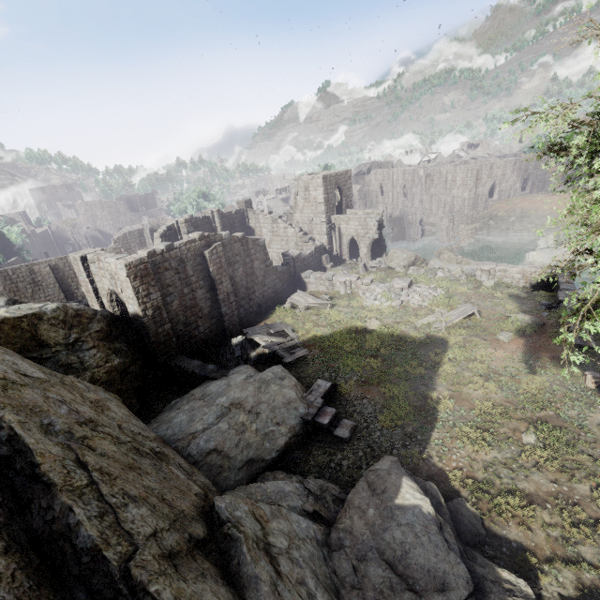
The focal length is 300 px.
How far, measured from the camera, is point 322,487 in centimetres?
934

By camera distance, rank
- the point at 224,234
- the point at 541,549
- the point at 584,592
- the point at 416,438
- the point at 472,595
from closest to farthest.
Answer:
the point at 472,595 → the point at 584,592 → the point at 541,549 → the point at 416,438 → the point at 224,234

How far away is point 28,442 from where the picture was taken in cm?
539

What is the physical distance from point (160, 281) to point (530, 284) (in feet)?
85.3

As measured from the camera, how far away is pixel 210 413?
12.2 m

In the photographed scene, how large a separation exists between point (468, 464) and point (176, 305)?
629 inches

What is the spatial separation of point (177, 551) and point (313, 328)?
52.5 feet

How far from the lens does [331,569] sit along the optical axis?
21.6 ft

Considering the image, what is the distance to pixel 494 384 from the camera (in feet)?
42.0

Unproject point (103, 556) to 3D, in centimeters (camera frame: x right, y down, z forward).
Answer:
(-277, 361, 423)

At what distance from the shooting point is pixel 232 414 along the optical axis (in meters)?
12.0

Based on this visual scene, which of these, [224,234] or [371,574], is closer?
[371,574]

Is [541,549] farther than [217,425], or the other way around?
[217,425]

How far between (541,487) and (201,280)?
18178mm

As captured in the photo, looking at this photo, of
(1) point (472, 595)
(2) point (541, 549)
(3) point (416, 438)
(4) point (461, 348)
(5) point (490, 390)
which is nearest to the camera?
(1) point (472, 595)

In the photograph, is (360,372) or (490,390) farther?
(360,372)

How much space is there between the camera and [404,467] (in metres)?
10.3

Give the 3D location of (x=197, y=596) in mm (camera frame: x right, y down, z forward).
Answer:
(-1462, 4227, 4273)

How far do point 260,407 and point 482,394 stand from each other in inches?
365

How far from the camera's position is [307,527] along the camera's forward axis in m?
7.50

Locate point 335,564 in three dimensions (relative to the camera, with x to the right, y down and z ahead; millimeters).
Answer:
(787, 5928, 6715)

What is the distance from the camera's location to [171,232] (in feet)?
89.1

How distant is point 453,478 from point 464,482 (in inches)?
13.6
